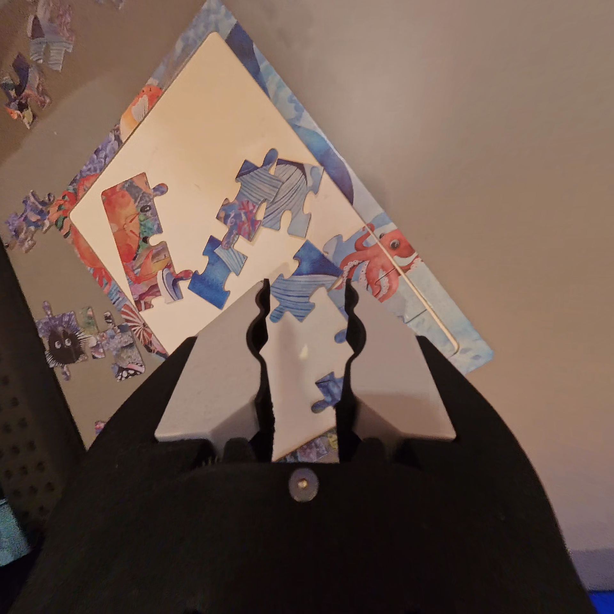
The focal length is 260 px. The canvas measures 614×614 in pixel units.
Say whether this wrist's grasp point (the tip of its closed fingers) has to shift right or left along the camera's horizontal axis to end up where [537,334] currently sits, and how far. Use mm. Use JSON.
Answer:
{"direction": "right", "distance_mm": 141}

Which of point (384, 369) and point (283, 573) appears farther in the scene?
point (384, 369)

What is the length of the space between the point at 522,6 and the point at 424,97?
60mm

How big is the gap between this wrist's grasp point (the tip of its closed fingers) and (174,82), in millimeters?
181

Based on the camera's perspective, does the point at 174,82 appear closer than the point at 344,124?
No

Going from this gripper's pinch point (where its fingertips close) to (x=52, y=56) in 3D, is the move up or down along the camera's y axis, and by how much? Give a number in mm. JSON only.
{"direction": "up", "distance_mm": 186}

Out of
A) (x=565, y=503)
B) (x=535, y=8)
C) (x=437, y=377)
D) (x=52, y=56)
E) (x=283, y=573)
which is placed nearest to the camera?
(x=283, y=573)

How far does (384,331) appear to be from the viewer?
9.5 cm

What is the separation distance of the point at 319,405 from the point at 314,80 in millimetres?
224

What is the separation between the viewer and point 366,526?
4.4 centimetres

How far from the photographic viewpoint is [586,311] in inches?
5.94

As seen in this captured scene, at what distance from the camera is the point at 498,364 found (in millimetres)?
165

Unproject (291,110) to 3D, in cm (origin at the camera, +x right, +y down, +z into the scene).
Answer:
(-1.0, -13.2, 17.3)

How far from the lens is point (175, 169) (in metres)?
0.197

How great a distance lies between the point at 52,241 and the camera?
231mm

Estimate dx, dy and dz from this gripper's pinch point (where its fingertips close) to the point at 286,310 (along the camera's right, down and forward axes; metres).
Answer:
(-0.016, 0.018, 0.039)

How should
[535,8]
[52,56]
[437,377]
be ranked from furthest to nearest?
[52,56] > [535,8] > [437,377]

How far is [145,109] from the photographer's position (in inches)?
7.70

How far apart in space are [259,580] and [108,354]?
0.260m

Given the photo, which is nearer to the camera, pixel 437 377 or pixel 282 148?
pixel 437 377

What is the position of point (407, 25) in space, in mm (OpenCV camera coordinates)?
(59, -166, 152)

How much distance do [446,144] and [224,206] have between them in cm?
15.2

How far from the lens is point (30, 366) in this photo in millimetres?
239

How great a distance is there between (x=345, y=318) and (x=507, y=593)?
14.9 cm

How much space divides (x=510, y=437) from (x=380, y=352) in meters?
0.038

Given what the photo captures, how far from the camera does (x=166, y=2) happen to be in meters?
0.181

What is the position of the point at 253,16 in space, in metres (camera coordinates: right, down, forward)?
(-0.035, -0.192, 0.170)
